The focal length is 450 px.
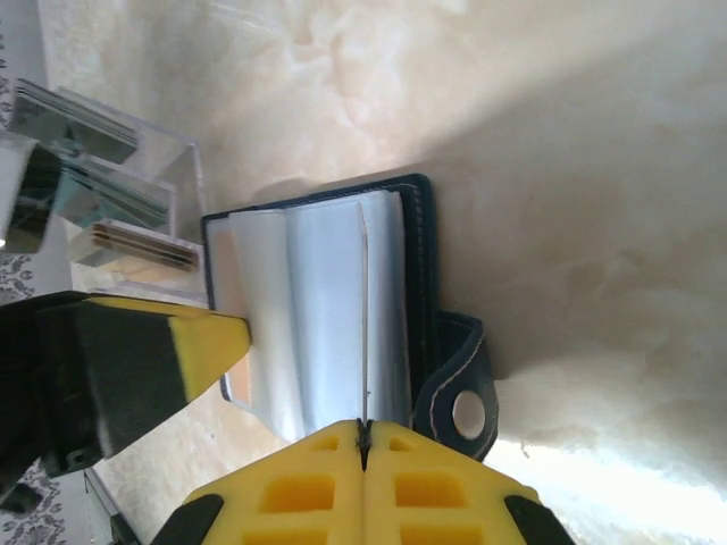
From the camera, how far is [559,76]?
10.3cm

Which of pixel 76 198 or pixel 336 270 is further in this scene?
pixel 76 198

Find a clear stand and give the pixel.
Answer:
(170,172)

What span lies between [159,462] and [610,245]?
0.396 meters

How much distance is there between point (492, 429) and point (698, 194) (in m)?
0.068

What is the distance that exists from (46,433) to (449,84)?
0.180 m

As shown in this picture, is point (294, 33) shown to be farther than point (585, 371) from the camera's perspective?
Yes

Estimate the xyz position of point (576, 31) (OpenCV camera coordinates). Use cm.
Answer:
(4.8, -5.5, 9.9)

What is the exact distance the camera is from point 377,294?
131 mm

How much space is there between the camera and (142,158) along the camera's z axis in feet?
0.784

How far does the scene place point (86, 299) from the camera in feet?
0.590

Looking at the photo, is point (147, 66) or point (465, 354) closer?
point (465, 354)

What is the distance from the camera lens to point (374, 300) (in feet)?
0.431

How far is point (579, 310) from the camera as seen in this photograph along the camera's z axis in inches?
4.14

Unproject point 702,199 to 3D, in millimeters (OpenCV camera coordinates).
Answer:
(66, -15, 85)

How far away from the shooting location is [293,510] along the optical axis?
7.2 centimetres

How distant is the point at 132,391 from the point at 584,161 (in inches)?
6.57

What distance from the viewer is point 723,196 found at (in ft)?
0.273
